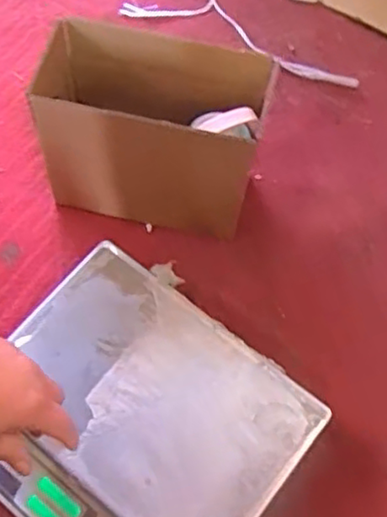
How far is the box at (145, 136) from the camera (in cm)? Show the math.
Opposite edges: (28, 101), (256, 150)
True span ≈ 29.9 cm
Span in pixels = √((256 − 28)² + (150 − 101)²) = 233 px
Focal length ≈ 670 px
Distance = focal length × true span / span in pixels = 670 × 29.9 / 233 = 86.0 cm
